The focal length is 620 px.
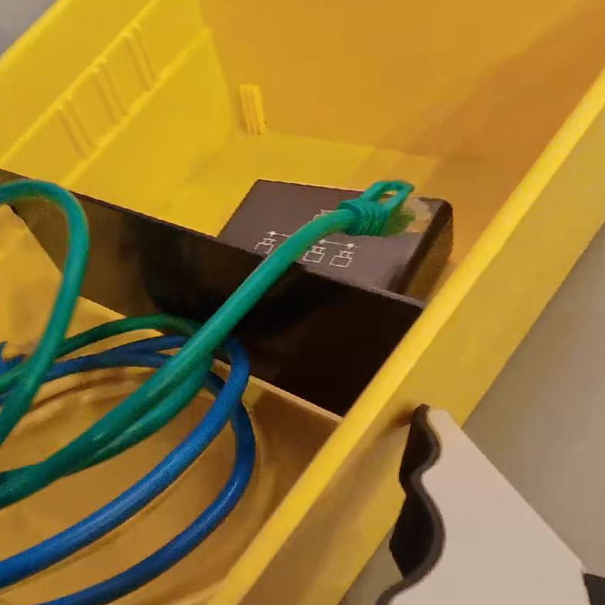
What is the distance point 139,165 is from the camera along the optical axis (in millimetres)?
307

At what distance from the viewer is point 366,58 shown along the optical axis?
0.964 feet

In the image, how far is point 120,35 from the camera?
28.9cm

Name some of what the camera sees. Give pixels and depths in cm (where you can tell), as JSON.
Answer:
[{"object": "blue ethernet cord", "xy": [122, 511]}, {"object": "black divider", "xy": [301, 320], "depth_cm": 19.2}, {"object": "coiled green ethernet cord", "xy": [77, 264]}, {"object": "black switch", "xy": [386, 259], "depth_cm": 23.6}]

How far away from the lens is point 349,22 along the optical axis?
0.289 meters

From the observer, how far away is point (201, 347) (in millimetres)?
156
